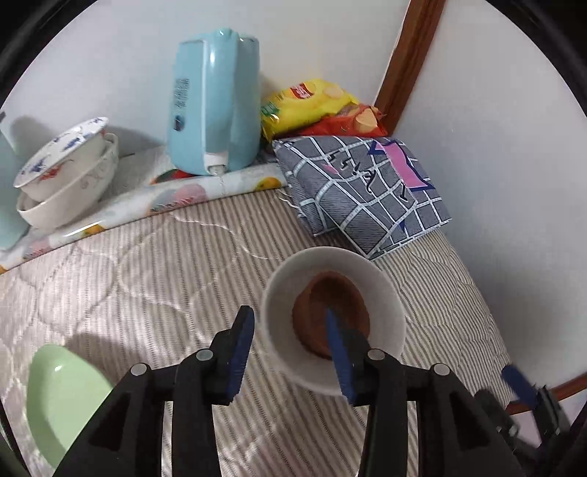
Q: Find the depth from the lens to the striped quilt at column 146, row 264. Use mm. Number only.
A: 213
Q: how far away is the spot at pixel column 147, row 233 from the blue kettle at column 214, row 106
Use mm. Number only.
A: 165
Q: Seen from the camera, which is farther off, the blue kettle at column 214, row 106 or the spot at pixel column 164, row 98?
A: spot at pixel column 164, row 98
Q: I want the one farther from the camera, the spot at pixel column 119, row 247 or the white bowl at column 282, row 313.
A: spot at pixel column 119, row 247
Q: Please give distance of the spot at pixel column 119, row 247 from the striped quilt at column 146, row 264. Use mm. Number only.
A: 51
